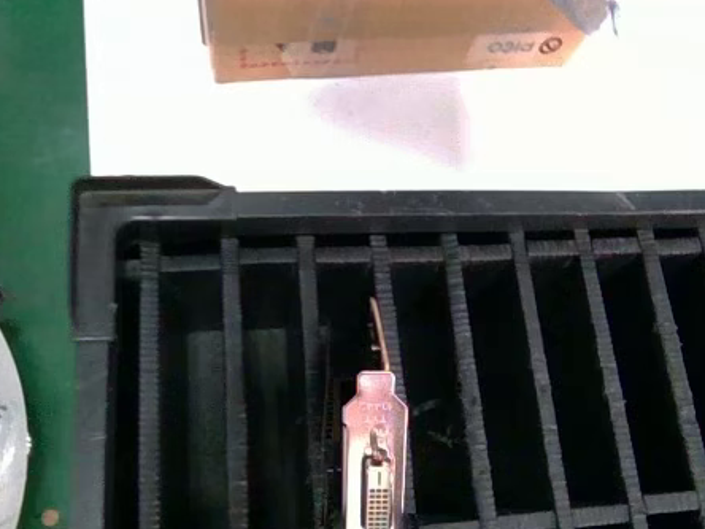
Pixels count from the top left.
Q: I need to know which of the spot at [30, 99] and the spot at [334, 272] is farther from the camera.
A: The spot at [30, 99].
Q: Tell me the distance from the camera to the spot at [658, 73]. (in mm)
A: 571 millimeters.
Q: In this image, which is closer: the spot at [0, 67] or the spot at [159, 200]?
A: The spot at [159, 200].
Q: What's the straight distance from the spot at [0, 67] over to the spot at [159, 200]? (in mm)
A: 1164 millimeters.
